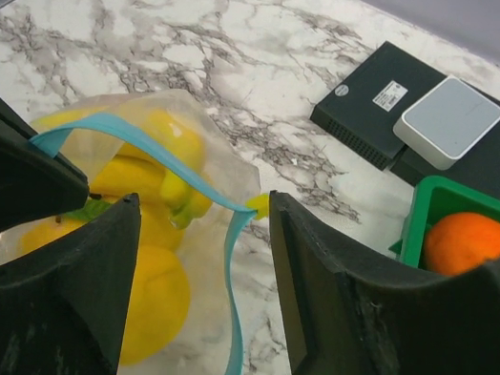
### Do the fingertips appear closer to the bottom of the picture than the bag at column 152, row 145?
Yes.

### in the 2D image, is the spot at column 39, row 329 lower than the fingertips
Yes.

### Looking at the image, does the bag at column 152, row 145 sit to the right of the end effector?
No.

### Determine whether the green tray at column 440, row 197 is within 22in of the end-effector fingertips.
Yes.

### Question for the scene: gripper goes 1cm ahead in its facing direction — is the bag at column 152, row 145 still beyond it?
Yes.

